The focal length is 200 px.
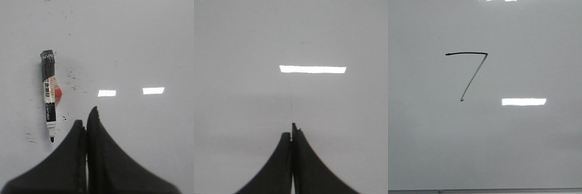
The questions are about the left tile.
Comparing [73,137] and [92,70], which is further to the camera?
[92,70]

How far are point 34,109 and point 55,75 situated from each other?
0.064m

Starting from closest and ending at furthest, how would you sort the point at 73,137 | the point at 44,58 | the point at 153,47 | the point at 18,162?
the point at 73,137 < the point at 44,58 < the point at 18,162 < the point at 153,47

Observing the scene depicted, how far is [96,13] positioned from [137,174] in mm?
313

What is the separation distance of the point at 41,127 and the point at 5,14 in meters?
0.196

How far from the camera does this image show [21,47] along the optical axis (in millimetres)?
322

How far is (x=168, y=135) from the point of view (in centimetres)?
33.2

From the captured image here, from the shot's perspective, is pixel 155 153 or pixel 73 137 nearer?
pixel 73 137

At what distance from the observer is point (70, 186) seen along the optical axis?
5.6 cm

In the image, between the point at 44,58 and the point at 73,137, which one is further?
the point at 44,58

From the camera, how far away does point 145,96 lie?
33.3 cm

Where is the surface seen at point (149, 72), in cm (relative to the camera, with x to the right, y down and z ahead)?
(8.7, -4.0, 33.5)

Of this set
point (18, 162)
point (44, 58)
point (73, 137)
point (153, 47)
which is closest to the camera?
point (73, 137)

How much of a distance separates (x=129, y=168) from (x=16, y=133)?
28.3 cm

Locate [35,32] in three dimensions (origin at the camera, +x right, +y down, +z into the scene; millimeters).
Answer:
(-102, -107, 325)

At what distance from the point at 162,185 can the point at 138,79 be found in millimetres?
281

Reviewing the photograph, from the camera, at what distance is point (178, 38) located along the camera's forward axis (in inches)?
13.36

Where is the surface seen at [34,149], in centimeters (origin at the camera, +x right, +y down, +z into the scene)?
(-9.9, 8.3, 31.7)

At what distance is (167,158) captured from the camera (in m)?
0.331

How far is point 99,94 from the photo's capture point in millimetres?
328

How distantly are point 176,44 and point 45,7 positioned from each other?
227mm

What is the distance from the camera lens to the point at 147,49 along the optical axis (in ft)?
1.102

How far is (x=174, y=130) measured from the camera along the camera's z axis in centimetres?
33.2
